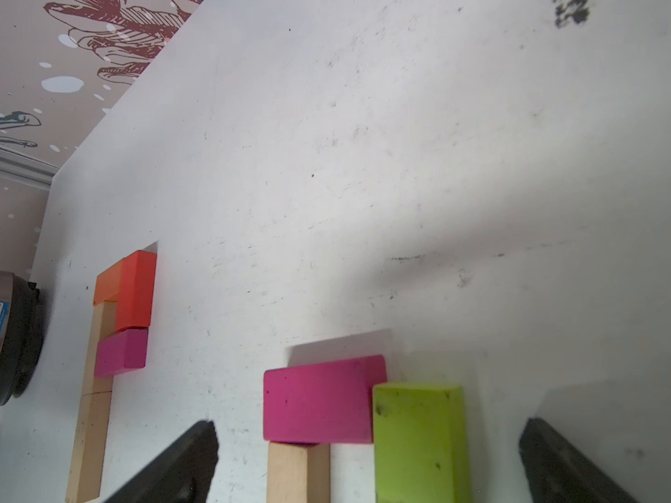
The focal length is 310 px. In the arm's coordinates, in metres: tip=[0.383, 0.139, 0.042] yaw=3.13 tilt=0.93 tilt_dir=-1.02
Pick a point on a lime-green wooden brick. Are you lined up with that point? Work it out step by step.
Lime-green wooden brick: pixel (417, 460)
Spot straight below the gripper: (397, 427)
Error right in the image ~ 0.008 m
Error up in the image ~ -0.009 m
Image right, in the arm's axes = (cos(yaw), sin(yaw)) = (cos(3.13), sin(3.13)) = (-1.000, 0.012)
Image up, in the arm's axes = (-sin(yaw), cos(yaw)) = (-0.012, -1.000)
Move = error right * image right + error up * image up = 0.008 * (-1.000, 0.012) + (-0.009) * (-0.012, -1.000) = (-0.008, 0.009) m
Goal = tip + move = (0.383, 0.139) + (-0.008, 0.009) = (0.375, 0.148) m
Length of the move = sqrt((-0.008)**2 + 0.009**2) = 0.012 m
Lined up (within 0.02 m)? 0.012 < 0.02, so yes
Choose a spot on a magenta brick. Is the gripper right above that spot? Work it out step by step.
Magenta brick: pixel (322, 400)
Spot straight below the gripper: (397, 427)
Error right in the image ~ -0.035 m
Error up in the image ~ 0.006 m
Image right, in the arm's axes = (cos(yaw), sin(yaw)) = (cos(3.13), sin(3.13)) = (-1.000, 0.012)
Image up, in the arm's axes = (-sin(yaw), cos(yaw)) = (-0.012, -1.000)
Move = error right * image right + error up * image up = -0.035 * (-1.000, 0.012) + 0.006 * (-0.012, -1.000) = (0.035, -0.006) m
Goal = tip + move = (0.383, 0.139) + (0.035, -0.006) = (0.418, 0.133) m
Length of the move = sqrt(0.035**2 + (-0.006)**2) = 0.036 m
Lined up (within 0.02 m)? 0.036 >= 0.02, so no
